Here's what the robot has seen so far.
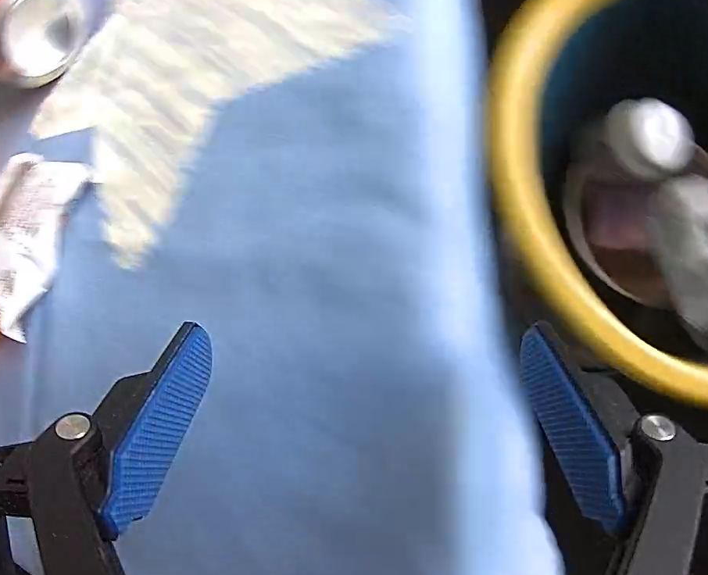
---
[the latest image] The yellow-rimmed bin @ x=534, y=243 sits 17 centimetres from the camera.
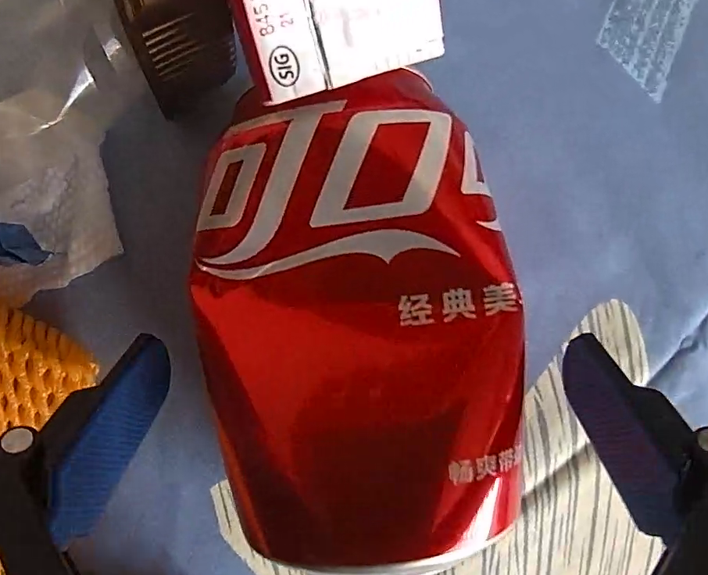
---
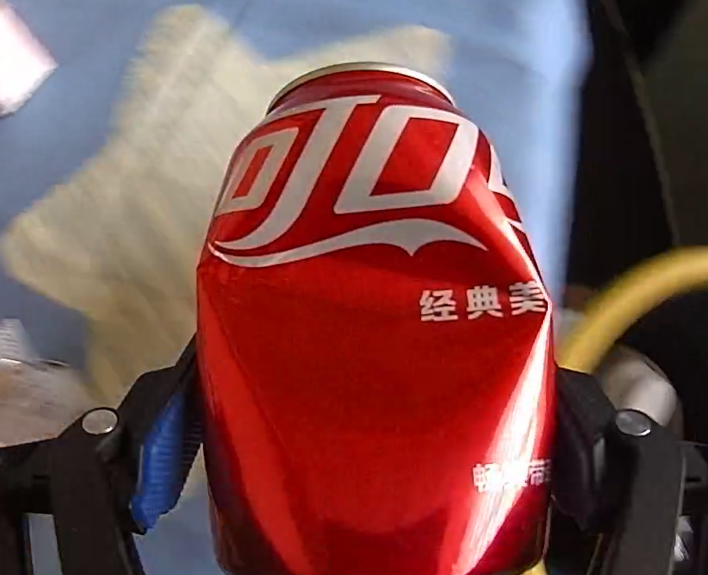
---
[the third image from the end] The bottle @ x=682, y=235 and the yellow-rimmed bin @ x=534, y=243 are 12 centimetres apart.
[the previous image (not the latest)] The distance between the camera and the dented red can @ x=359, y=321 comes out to 9 centimetres.
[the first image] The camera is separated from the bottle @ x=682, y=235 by 22 centimetres.
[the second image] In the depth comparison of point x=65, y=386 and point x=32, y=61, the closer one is point x=65, y=386.
